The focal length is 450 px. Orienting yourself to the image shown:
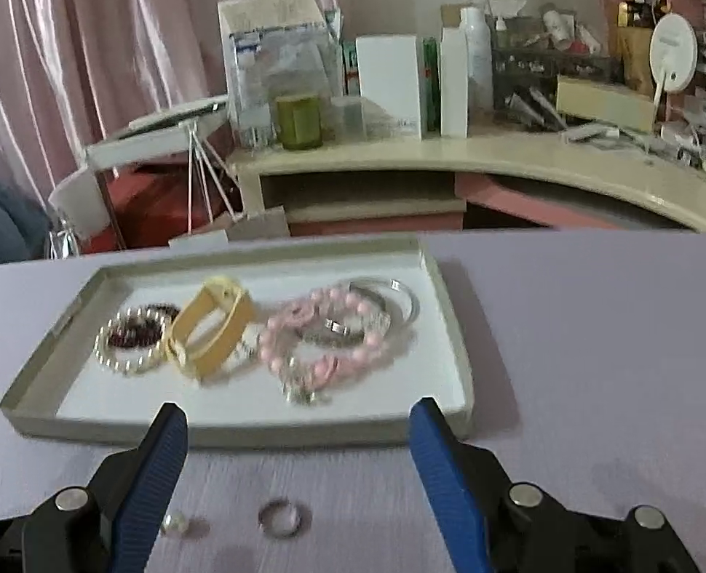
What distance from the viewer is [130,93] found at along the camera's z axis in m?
0.960

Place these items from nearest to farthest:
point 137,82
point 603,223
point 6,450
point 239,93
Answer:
point 6,450 < point 603,223 < point 239,93 < point 137,82

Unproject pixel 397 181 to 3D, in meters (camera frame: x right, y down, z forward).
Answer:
(0.082, -0.190, 0.800)

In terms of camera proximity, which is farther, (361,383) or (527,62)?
(527,62)

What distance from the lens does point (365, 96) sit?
75.0 cm

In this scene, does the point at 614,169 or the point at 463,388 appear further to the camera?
the point at 614,169

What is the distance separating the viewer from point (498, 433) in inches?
9.12

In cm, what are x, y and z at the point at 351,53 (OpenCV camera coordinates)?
(0.8, -42.7, 74.7)

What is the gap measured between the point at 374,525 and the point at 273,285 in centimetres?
22.7

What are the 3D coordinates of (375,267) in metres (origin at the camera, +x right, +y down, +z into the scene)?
(0.019, -0.016, 0.377)

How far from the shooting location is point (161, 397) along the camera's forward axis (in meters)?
0.269

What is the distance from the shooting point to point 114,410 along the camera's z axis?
0.260 metres

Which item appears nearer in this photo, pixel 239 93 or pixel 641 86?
pixel 239 93

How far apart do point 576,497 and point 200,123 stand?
709 millimetres

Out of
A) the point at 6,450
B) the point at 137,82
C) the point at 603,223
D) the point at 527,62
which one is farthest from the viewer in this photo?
the point at 137,82

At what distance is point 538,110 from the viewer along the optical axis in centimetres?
80.7

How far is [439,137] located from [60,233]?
0.815 meters

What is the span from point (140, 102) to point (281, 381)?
100.9 centimetres

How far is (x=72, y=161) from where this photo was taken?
1011mm

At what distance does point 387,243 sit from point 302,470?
20.9cm

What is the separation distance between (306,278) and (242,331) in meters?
0.092

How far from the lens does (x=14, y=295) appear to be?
40.5 cm

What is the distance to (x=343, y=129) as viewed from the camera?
77.7 centimetres
